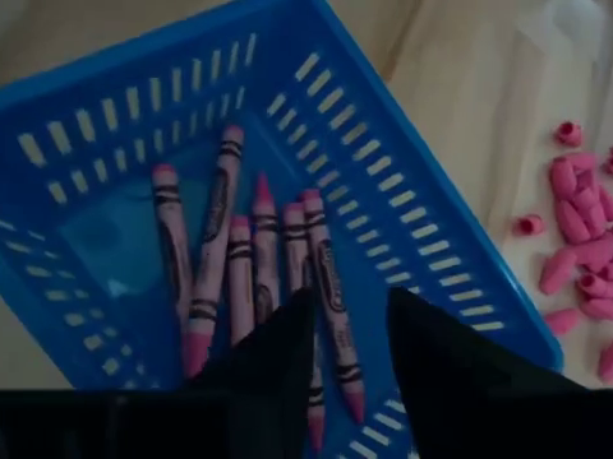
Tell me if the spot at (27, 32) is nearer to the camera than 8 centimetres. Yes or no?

no

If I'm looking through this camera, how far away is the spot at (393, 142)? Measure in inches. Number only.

5.3

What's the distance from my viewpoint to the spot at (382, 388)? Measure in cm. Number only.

16.6

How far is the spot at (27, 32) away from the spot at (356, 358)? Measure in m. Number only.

0.168

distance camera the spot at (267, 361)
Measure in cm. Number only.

6.7

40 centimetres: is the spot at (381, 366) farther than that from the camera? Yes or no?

no

